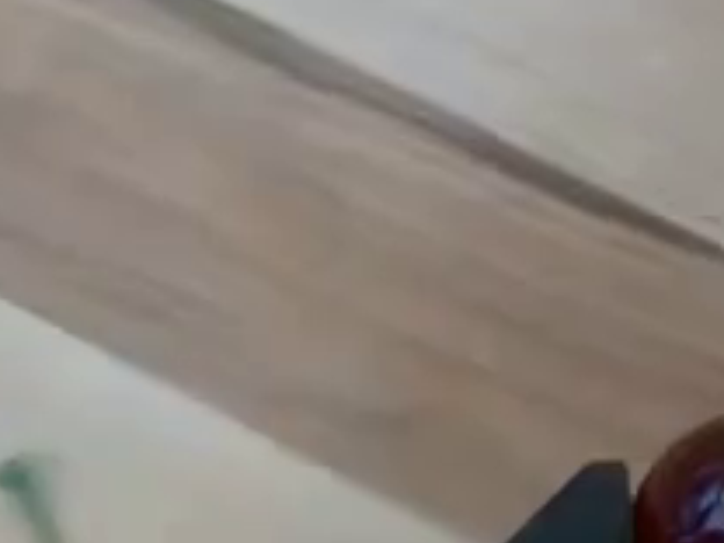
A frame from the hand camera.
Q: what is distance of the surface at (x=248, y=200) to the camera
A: Roughly 0.131 meters.
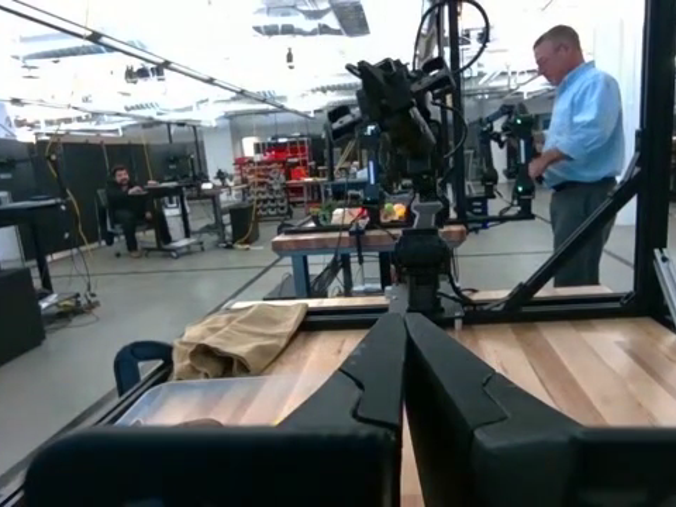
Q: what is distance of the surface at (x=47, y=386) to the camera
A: Roughly 2.689 meters.
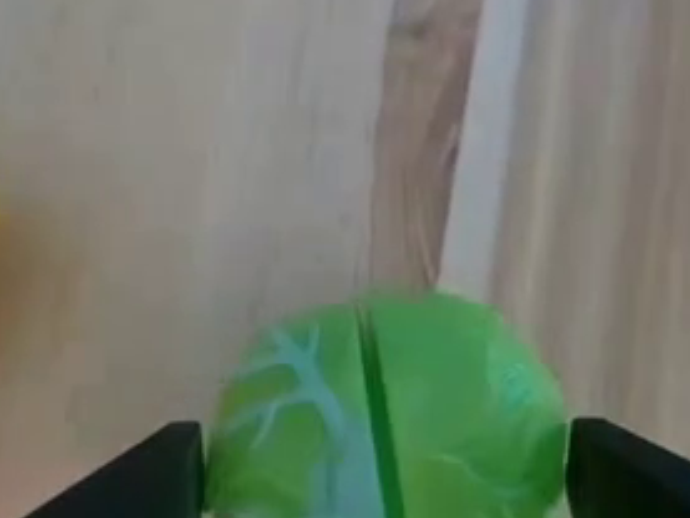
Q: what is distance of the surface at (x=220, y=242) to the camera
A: Roughly 0.142 meters.
